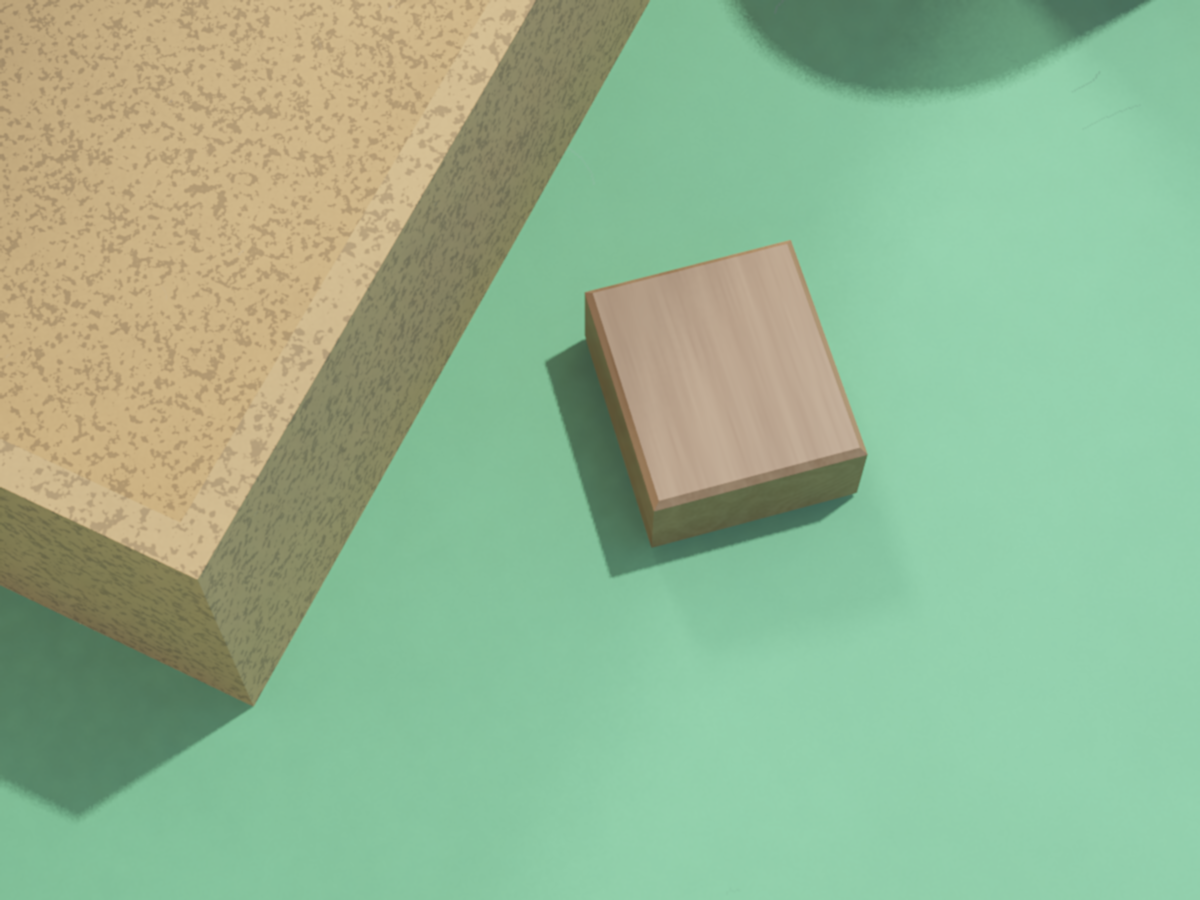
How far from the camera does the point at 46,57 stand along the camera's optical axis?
1.742ft

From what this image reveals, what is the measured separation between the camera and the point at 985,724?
1.558 ft

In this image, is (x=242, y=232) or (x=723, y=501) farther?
(x=242, y=232)

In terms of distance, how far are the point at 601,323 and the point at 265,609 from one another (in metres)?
0.09

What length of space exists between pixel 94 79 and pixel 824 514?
18.9cm

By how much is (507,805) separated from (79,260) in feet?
0.50

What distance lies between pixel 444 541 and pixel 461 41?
0.390ft

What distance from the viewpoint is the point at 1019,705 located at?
0.48m

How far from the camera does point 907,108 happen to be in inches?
20.89

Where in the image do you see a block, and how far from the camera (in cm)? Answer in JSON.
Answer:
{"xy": [723, 393], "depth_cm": 47.7}

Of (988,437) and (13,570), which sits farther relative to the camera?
(988,437)

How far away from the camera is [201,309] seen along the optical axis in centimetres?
50.7

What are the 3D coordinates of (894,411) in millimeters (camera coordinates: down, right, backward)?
(-8, 62, -502)

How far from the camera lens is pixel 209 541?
409 mm

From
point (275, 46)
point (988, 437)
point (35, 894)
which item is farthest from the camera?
point (275, 46)

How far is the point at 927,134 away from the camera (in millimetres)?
528

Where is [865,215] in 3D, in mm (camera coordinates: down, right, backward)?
(-51, 58, -520)

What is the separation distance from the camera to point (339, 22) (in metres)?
0.54
